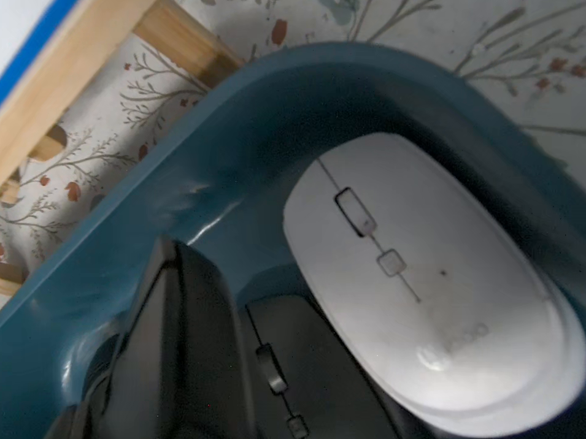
**How far is the black mouse seen at (335, 406) to point (204, 176) in inches?**
3.5 in

**Estimate the distance from the camera to the black mouse seen at (335, 406). In inches, please.**
6.3 in

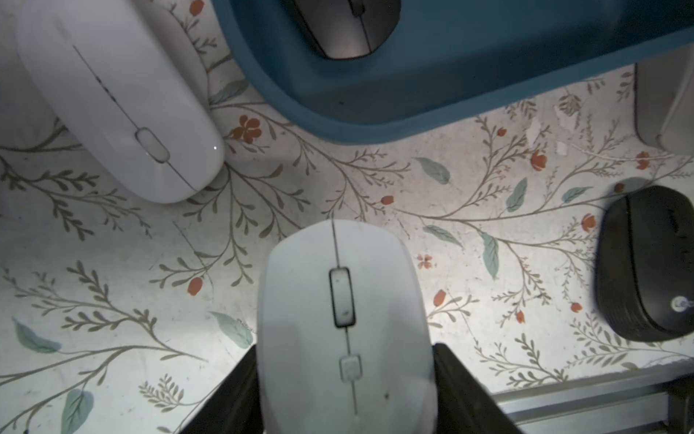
**How far is the pale mouse seen at (343, 301) to point (456, 198) in inches?**
4.6 in

**Estimate the distance from the camera to point (613, 210). In inches, please.**
6.6 in

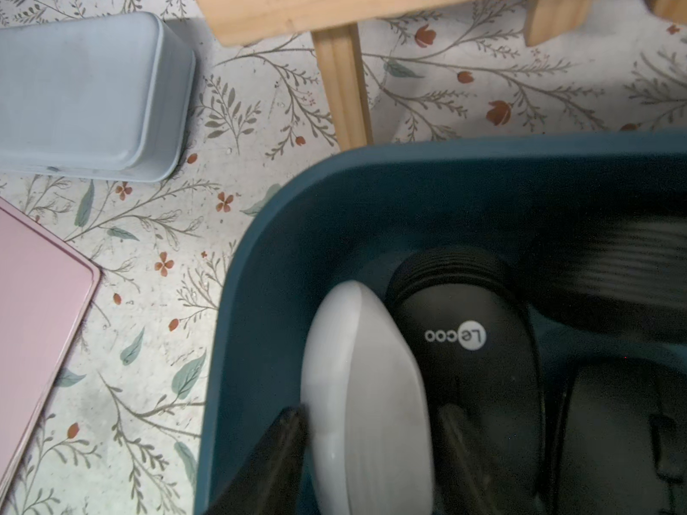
**How far is the white mouse seen at (357, 348) to the black mouse seen at (467, 370) in inches?**
1.7 in

**Estimate the distance from the camera to the storage box seen at (263, 286). In inches, please.**
4.0 in

